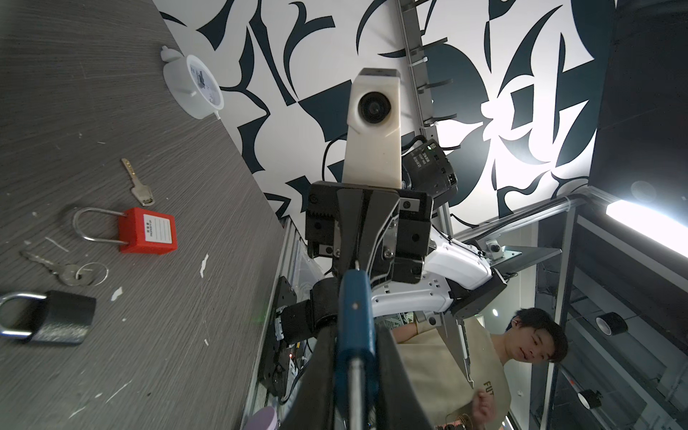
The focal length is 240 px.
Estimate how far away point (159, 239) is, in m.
0.25
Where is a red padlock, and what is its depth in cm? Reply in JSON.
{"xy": [147, 227], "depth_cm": 24.1}
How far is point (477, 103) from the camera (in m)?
0.62
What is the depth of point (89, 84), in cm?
25.3
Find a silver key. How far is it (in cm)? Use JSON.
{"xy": [70, 281], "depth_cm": 18.6}
